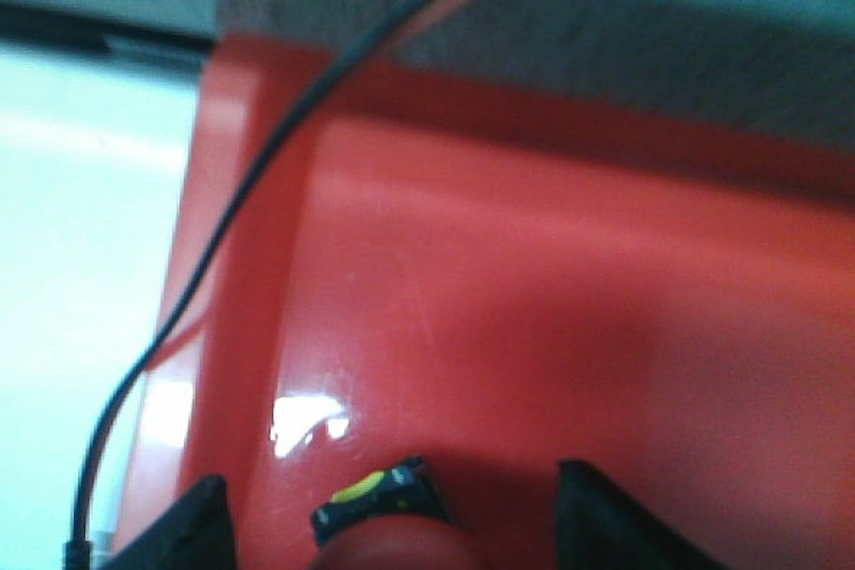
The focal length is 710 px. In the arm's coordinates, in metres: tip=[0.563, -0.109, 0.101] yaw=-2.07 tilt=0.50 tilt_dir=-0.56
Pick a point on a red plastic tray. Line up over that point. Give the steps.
Red plastic tray: at (489, 281)
Where the gripper would land: (405, 526)
Offset right in the picture ≈ 0.027 m
Offset up in the picture ≈ 0.055 m
Picture right, in the arm's axes = (cos(yaw), sin(yaw)) = (cos(-2.07), sin(-2.07)) = (-0.479, -0.878)
Picture up, in the arm's axes = (-sin(yaw), cos(yaw)) = (0.878, -0.479)
Move = offset right * picture right + offset up * picture up = 0.027 * (-0.479, -0.878) + 0.055 * (0.878, -0.479) = (0.035, -0.050) m
New position = tip + move = (0.563, -0.109) + (0.035, -0.050) = (0.598, -0.159) m
Length of the move = sqrt(0.035^2 + (-0.050)^2) = 0.061 m
Already lined up (within 0.02 m)? 0.061 >= 0.02, so no
